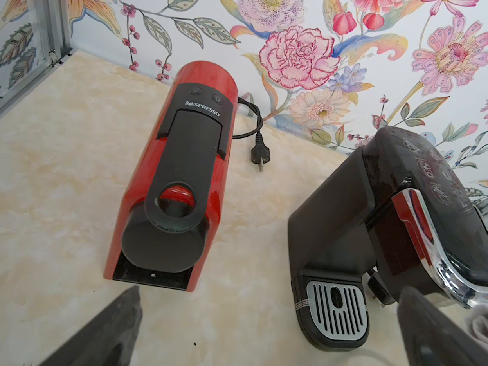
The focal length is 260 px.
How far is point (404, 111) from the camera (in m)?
0.615
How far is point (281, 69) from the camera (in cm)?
55.0
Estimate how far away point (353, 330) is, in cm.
36.9
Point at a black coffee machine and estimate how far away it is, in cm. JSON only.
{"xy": [390, 222], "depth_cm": 27.9}
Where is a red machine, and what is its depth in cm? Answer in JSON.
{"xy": [171, 204], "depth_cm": 19.0}
